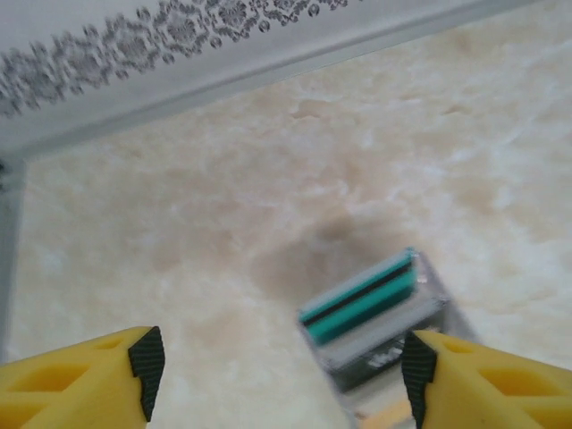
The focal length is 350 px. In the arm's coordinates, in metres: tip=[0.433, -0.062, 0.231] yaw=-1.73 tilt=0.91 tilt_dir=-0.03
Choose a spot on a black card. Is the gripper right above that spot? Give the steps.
Black card: pixel (375, 357)
Going straight down, the gripper lands at: (321, 369)
Error right in the picture: about 0.036 m
Error up in the picture: about 0.008 m
Picture right, in the arm's axes = (cos(yaw), sin(yaw)) = (cos(-1.73), sin(-1.73)) = (-0.159, -0.987)
Picture up, in the arm's axes = (-sin(yaw), cos(yaw)) = (0.987, -0.159)
Move = error right * picture right + error up * picture up = 0.036 * (-0.159, -0.987) + 0.008 * (0.987, -0.159) = (0.002, -0.037) m
New position = tip + move = (0.433, -0.062) + (0.002, -0.037) = (0.435, -0.099) m
Distance to move = sqrt(0.002^2 + (-0.037)^2) = 0.037 m
Lined up (within 0.02 m)? 0.037 >= 0.02, so no
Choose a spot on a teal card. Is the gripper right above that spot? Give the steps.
Teal card: pixel (362, 298)
Going straight down, the gripper lands at: (321, 369)
Error right in the picture: about 0.031 m
Error up in the picture: about 0.047 m
Picture right, in the arm's axes = (cos(yaw), sin(yaw)) = (cos(-1.73), sin(-1.73)) = (-0.159, -0.987)
Picture up, in the arm's axes = (-sin(yaw), cos(yaw)) = (0.987, -0.159)
Move = error right * picture right + error up * picture up = 0.031 * (-0.159, -0.987) + 0.047 * (0.987, -0.159) = (0.041, -0.038) m
New position = tip + move = (0.433, -0.062) + (0.041, -0.038) = (0.474, -0.100) m
Distance to move = sqrt(0.041^2 + (-0.038)^2) = 0.056 m
Lined up (within 0.02 m)? 0.056 >= 0.02, so no
